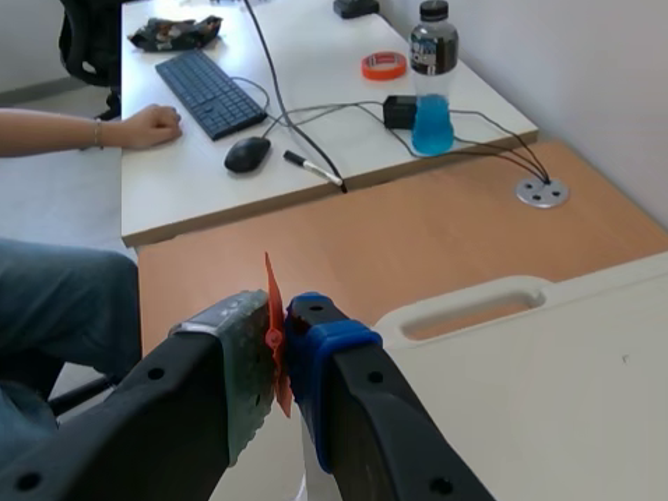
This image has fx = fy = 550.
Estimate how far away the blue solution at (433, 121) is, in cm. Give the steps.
Real size ≈ 8.9 cm
Opposite edges: (433, 95), (433, 154)
Apparent size = 154 - 95 = 59 px
Distance = focal length · real size / apparent size = 550 · 8.9 / 59 = 83.0 cm
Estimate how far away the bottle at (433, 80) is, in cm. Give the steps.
Real size ≈ 22.3 cm
Opposite edges: (433, 0), (433, 154)
Apparent size = 154 - 0 = 154 px
Distance = focal length · real size / apparent size = 550 · 22.3 / 154 = 79.6 cm
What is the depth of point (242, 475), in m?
0.310
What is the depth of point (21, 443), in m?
0.867
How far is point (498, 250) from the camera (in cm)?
72.5
